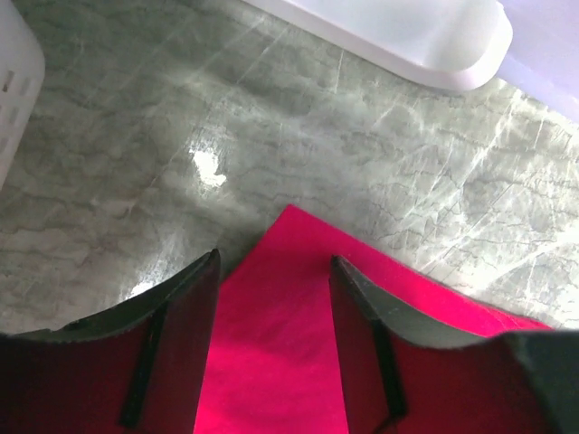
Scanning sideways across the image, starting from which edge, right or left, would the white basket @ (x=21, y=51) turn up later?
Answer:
right
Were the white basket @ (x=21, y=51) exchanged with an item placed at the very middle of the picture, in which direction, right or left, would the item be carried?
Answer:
left
